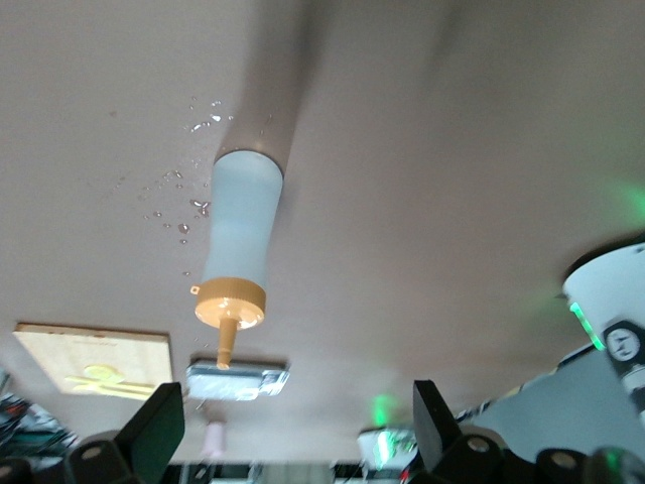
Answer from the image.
The scene depth at the spot at pixel (621, 285) is 0.488 m.
The spot at pixel (353, 268) has a depth from the camera of 0.543 m.
The distance from the camera to the spot at pixel (264, 66) comes out to 0.308 m.
Comparing the spot at pixel (476, 247) with the spot at pixel (35, 397), the object at greater depth is the spot at pixel (35, 397).
The spot at pixel (210, 298) lies at roughly 0.292 m from the camera.
